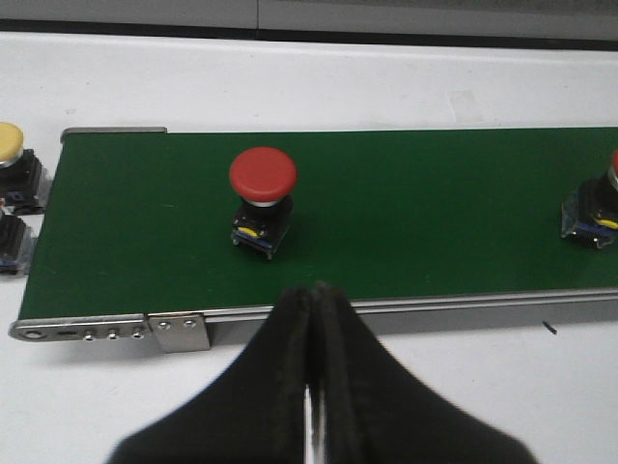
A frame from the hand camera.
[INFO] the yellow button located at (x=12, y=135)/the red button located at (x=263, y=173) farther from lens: the yellow button
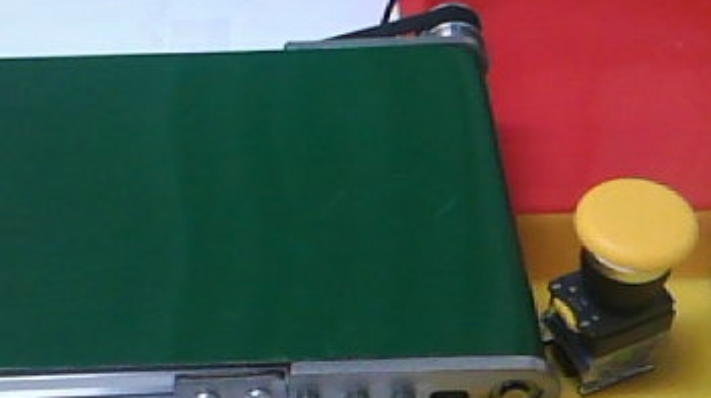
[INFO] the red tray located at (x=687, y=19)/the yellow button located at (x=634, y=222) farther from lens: the red tray
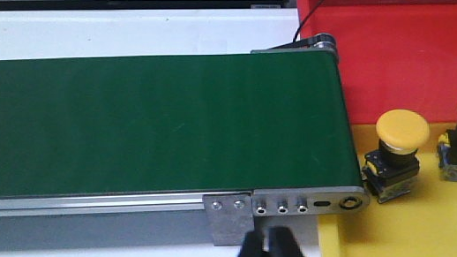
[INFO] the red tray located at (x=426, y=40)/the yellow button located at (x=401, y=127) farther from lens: the red tray
